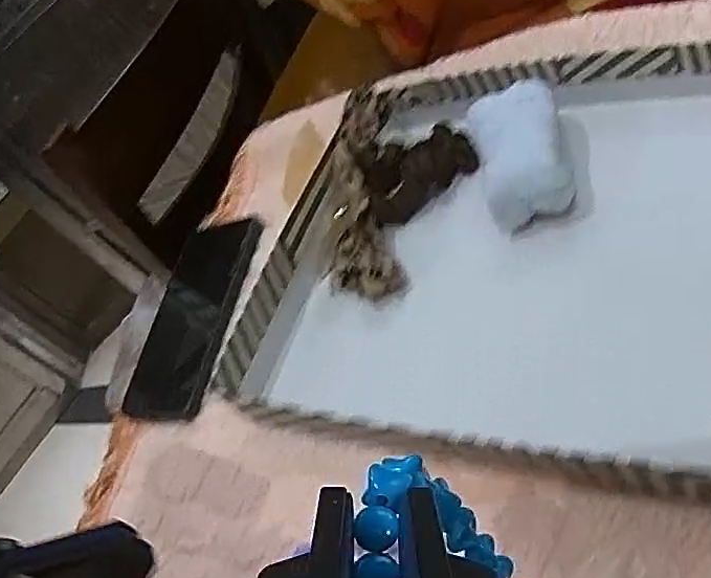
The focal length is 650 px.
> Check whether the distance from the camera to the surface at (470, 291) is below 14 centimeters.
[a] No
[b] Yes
[a] No
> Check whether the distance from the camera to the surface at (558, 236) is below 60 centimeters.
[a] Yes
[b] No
[a] Yes
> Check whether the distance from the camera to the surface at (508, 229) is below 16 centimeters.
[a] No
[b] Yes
[a] No
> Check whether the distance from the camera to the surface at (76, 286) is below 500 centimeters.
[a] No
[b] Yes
[b] Yes
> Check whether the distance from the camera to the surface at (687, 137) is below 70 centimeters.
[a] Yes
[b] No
[a] Yes
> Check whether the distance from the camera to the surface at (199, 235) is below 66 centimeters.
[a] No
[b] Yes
[b] Yes
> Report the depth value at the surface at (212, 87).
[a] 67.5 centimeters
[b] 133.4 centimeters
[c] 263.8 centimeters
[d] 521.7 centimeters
[a] 67.5 centimeters
